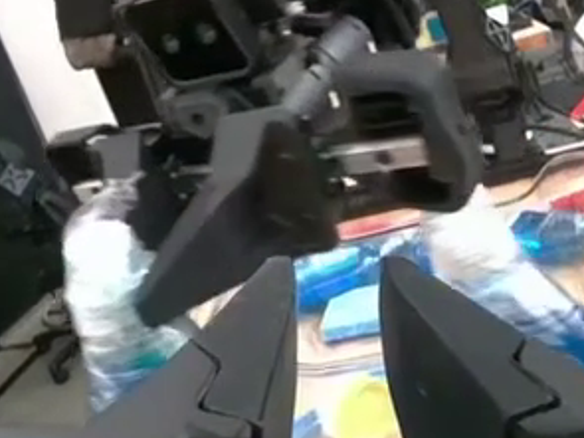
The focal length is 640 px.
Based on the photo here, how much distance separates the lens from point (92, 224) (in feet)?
0.648

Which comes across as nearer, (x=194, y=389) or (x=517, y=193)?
(x=194, y=389)

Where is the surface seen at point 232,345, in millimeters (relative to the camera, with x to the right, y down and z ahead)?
(-7, 15, 75)

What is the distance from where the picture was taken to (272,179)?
0.223 m

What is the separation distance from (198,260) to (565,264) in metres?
0.399

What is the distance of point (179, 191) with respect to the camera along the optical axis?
0.245 meters

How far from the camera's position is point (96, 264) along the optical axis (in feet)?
0.623

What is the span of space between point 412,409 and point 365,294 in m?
0.473

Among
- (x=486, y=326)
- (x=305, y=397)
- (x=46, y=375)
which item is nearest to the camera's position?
(x=486, y=326)

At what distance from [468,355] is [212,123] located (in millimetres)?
186

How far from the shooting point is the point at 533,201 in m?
0.647

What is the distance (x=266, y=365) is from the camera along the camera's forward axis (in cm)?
7.0

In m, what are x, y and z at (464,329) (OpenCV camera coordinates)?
(0.021, 0.014, 0.080)

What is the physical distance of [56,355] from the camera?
2834 mm

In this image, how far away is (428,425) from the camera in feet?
0.283

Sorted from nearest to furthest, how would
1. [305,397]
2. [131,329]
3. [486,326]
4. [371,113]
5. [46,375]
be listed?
1. [486,326]
2. [131,329]
3. [371,113]
4. [305,397]
5. [46,375]

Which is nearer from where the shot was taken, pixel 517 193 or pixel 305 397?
pixel 305 397

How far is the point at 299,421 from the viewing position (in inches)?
17.28

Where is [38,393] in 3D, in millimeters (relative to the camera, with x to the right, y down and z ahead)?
(-998, 684, 2561)

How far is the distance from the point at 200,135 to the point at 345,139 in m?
0.058

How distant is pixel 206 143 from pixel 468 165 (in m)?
0.102

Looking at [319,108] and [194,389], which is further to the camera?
[319,108]

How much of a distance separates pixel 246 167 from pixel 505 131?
0.561m
